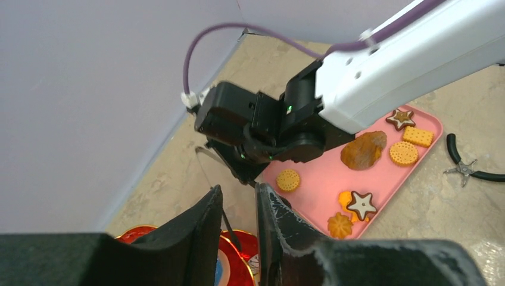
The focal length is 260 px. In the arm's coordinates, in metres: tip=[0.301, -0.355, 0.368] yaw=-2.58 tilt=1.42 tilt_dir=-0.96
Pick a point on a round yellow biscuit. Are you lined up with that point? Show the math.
Round yellow biscuit: pixel (288, 178)
Spot straight below the gripper: (316, 270)
Offset right in the picture ≈ -0.034 m
Offset up in the picture ≈ 0.168 m
Picture right, in the arm's axes = (cos(yaw), sin(yaw)) = (cos(-2.58), sin(-2.58)) = (-0.846, -0.533)
Picture up, in the arm's axes = (-sin(yaw), cos(yaw)) = (0.533, -0.846)
Move = offset right × picture right + offset up × picture up = -0.034 × (-0.846, -0.533) + 0.168 × (0.533, -0.846) = (0.118, -0.124) m
Target = tip + move = (0.301, -0.355) + (0.118, -0.124) = (0.419, -0.479) m
Distance to move = √(0.118² + (-0.124)²) = 0.171 m
Lined up (within 0.02 m)? 0.171 ≥ 0.02, so no
